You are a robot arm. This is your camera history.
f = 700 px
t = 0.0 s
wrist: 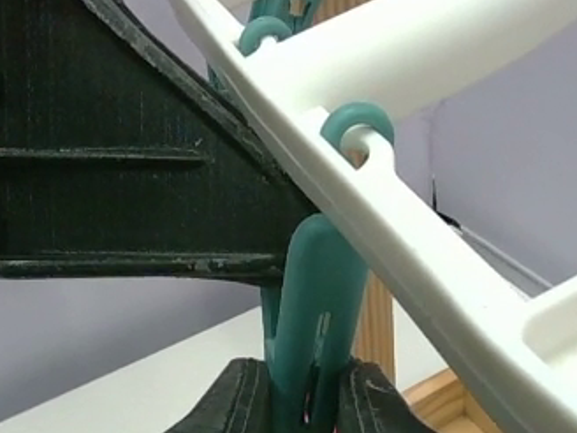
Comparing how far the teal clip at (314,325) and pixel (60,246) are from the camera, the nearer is the teal clip at (314,325).
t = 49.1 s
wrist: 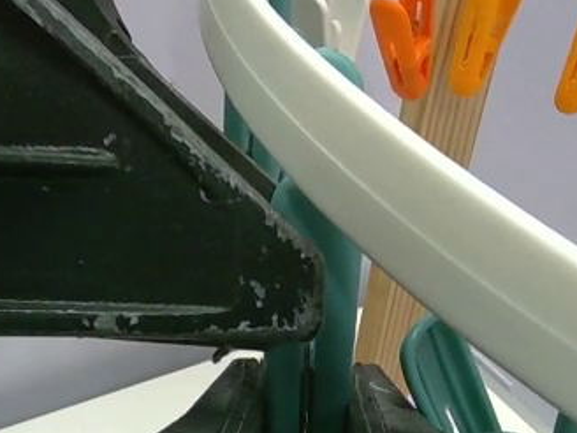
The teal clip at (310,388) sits 11.0 cm from the camera.
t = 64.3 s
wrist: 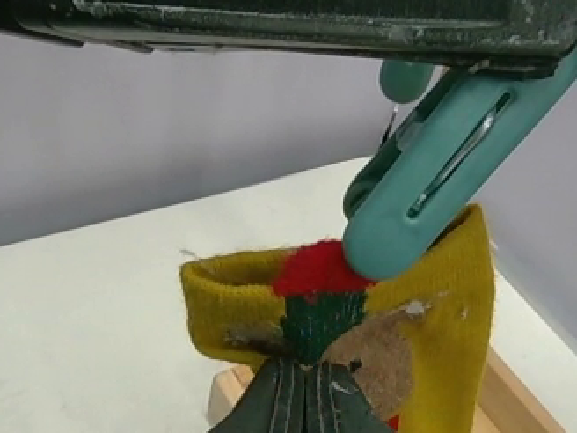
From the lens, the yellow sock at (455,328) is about 15.3 cm away.
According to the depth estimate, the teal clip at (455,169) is 12.6 cm from the camera.
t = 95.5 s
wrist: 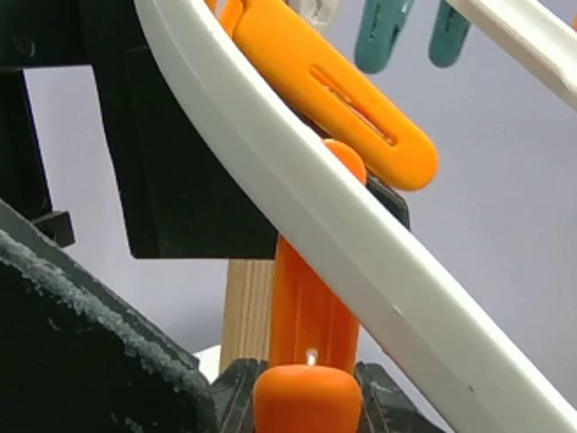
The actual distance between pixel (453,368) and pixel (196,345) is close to 81.1 cm.
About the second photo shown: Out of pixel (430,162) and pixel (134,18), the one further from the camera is pixel (134,18).
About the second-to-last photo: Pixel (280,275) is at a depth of 13.3 cm.
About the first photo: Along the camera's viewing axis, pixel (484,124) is 73.1 cm out.
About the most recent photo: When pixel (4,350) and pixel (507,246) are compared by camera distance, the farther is pixel (507,246).
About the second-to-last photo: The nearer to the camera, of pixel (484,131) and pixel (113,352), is pixel (484,131).
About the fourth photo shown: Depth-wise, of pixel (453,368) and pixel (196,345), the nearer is pixel (453,368).
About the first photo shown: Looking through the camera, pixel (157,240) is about 14.1 cm away.
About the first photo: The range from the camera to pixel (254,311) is 74.7 cm.
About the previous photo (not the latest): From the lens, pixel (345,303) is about 13.5 cm away.
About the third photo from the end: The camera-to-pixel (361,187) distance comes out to 9.6 cm.
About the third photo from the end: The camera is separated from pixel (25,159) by 9.1 cm.
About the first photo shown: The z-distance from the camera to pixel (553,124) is 64.0 cm.
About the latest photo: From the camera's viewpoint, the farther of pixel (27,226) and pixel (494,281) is pixel (494,281).
